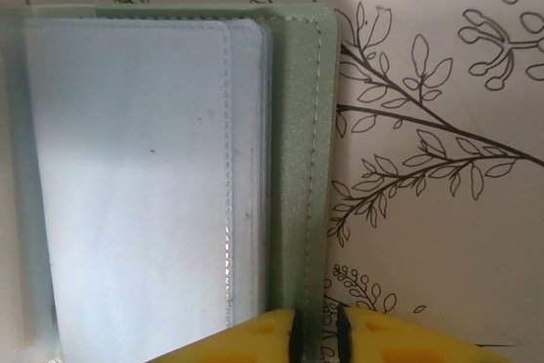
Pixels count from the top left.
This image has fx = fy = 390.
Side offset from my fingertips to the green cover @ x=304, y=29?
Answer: Left 0.3cm.
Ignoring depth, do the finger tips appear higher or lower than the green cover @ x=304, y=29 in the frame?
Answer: Lower.
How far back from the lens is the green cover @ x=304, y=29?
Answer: 7.8cm.
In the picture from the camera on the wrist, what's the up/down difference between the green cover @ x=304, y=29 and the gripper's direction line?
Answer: Up 6.6cm.
